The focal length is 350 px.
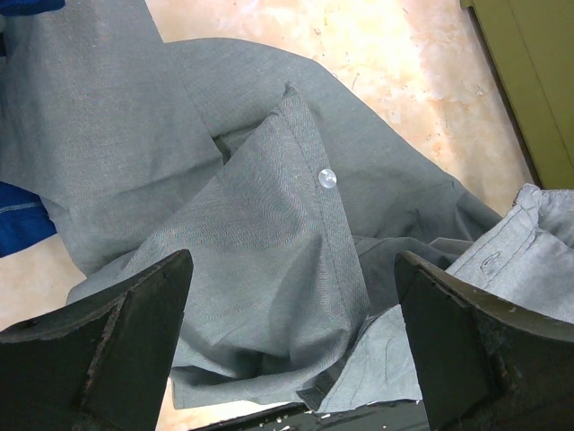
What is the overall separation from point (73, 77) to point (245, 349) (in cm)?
20.0

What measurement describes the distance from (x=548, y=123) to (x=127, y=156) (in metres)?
0.371

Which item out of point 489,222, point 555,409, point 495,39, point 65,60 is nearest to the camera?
point 555,409

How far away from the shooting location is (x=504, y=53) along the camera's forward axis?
0.353 m

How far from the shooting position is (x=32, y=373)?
0.061 metres

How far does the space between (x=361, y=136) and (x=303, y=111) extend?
0.114 m

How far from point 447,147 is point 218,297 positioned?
0.284 meters

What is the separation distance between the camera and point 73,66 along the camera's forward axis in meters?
0.193

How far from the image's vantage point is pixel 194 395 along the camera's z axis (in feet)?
0.915

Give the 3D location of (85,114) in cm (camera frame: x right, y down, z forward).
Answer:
(-11.7, -5.7, 19.6)

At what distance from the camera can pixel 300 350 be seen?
21.4cm

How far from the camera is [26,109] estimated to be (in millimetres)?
193

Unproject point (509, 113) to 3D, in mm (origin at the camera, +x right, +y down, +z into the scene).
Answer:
(243, -114, 385)

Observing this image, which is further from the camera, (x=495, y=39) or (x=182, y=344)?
(x=495, y=39)

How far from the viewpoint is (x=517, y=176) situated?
1.242ft

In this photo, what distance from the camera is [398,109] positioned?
14.03 inches

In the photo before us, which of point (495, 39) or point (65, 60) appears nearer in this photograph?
point (65, 60)

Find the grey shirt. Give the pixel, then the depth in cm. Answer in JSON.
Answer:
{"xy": [252, 224], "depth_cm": 20.0}
